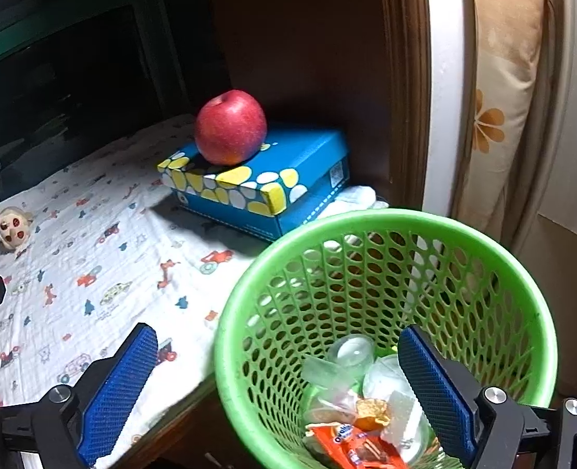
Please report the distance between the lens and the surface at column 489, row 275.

26.1 cm

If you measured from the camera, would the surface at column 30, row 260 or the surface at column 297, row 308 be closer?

The surface at column 297, row 308

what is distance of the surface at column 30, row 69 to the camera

53.4 cm

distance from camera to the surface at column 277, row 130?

43.0 cm

